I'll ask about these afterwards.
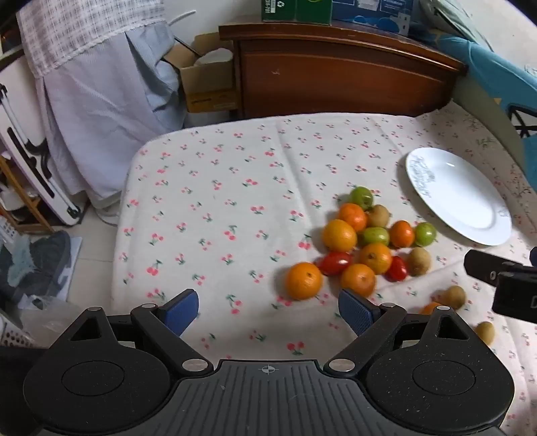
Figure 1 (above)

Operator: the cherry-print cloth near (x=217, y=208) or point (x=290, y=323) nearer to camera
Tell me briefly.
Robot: point (x=290, y=323)
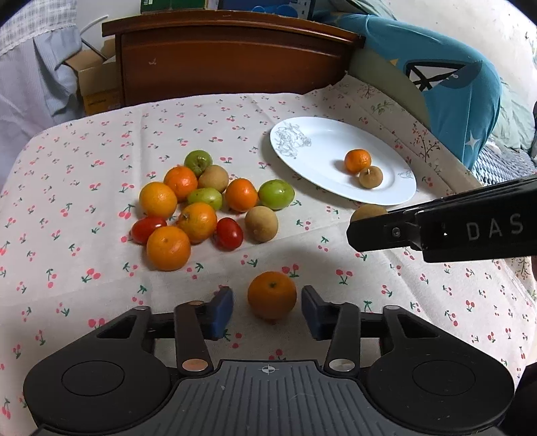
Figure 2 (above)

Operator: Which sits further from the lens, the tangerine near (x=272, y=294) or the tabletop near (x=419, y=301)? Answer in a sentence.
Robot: The tabletop lies farther out.
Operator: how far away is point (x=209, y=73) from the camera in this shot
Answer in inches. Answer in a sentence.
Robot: It's 15.5 inches away.
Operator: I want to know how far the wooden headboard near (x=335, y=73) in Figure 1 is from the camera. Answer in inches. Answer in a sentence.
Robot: It's 15.2 inches away.
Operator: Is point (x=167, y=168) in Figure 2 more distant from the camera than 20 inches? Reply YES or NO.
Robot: NO.
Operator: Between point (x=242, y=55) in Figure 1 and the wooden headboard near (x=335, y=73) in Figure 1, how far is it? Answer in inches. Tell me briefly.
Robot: Around 6.9 inches, point to point.
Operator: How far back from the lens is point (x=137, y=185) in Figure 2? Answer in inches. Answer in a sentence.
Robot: Its depth is about 8.9 inches.
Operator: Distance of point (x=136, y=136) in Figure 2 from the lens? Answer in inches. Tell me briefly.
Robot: Roughly 11.2 inches from the viewpoint.
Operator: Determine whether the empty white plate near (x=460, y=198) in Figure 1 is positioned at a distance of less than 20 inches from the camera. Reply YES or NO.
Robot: YES.
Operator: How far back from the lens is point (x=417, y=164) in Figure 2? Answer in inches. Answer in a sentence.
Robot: The depth is 12.5 inches.
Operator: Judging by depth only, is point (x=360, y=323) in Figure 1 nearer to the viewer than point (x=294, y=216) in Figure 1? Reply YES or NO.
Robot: YES.
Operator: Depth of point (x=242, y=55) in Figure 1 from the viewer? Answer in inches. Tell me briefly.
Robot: 14.3 inches from the camera.
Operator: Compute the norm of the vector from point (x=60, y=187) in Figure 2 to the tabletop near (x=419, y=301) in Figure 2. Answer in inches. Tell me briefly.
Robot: Best guess: 15.3 inches.
